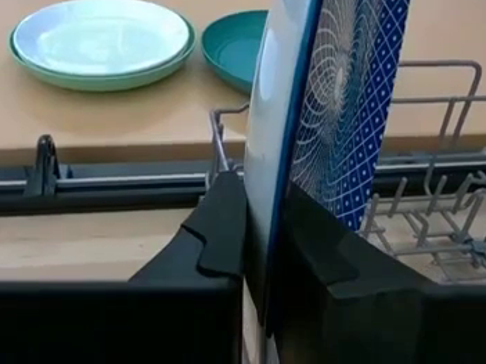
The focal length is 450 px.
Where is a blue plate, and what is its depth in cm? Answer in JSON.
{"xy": [231, 36], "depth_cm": 64.4}
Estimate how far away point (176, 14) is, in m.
0.64
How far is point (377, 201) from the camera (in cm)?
39.0
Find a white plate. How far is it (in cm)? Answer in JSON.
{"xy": [97, 36], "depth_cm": 60.3}
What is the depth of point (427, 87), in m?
0.60
